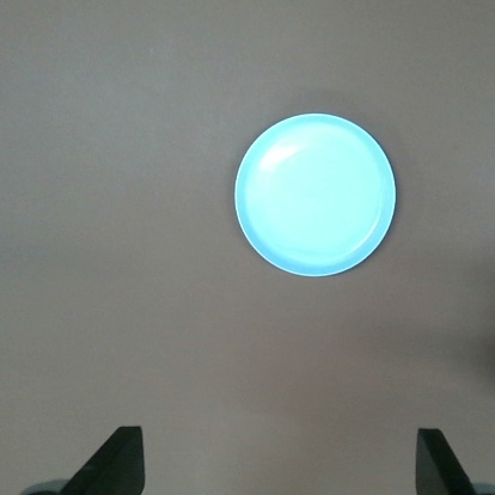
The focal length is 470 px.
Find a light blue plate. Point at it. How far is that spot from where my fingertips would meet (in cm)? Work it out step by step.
Where the fingertips would meet: pixel (279, 454), depth ≈ 16.4 cm
Light blue plate: pixel (313, 181), depth ≈ 54.4 cm
Forward = object depth - fingertip depth = 54.4 - 16.4 = 38.0 cm
Right of the fingertips ≈ 1.6 cm
Down from the fingertips ≈ -17.7 cm
Distance = √(forward² + right² + down²) = √(38.0² + 1.6² + (-17.7)²) = 42.0 cm
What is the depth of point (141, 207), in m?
0.569
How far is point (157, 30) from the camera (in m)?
0.528
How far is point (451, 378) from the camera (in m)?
0.587
